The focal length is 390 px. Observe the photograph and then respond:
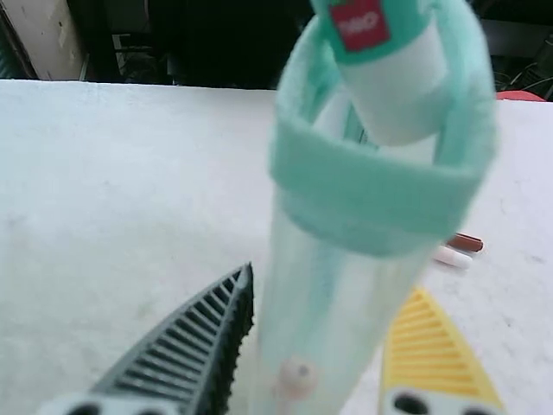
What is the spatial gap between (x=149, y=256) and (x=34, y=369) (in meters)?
0.097

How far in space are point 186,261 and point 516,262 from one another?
258 millimetres

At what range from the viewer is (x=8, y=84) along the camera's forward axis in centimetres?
44.3

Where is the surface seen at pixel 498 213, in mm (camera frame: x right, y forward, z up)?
(198, 349, -9)

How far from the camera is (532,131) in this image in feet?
1.469

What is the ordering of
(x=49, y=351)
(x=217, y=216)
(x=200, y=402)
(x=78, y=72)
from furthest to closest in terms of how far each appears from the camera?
(x=78, y=72)
(x=217, y=216)
(x=49, y=351)
(x=200, y=402)

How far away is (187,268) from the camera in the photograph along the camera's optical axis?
0.285 meters

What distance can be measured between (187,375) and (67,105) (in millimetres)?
417

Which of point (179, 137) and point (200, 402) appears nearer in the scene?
point (200, 402)

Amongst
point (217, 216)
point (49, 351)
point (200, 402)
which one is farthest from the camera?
point (217, 216)

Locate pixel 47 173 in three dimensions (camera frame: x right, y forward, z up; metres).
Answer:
(-0.201, 0.347, 0.026)

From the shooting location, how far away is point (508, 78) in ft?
6.521

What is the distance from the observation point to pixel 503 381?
24.2 centimetres

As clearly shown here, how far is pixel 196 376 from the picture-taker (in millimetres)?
88

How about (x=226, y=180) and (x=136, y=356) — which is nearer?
(x=136, y=356)

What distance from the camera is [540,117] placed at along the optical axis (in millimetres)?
472

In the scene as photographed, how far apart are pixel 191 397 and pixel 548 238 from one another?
0.352m

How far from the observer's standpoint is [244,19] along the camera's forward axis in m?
0.509

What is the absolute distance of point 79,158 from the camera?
0.362 meters

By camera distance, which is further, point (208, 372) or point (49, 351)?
point (49, 351)

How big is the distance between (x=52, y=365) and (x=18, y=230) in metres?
0.121

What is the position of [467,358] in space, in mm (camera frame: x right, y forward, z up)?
(46, 93, -37)

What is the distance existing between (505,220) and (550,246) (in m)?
0.039
